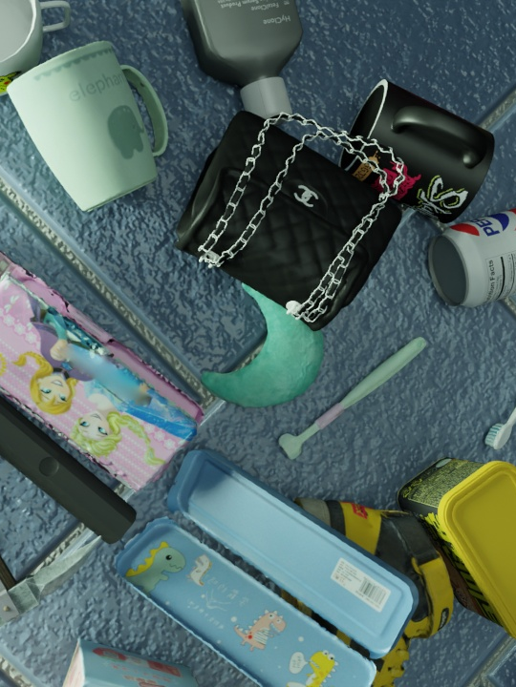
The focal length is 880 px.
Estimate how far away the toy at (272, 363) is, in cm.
70.3
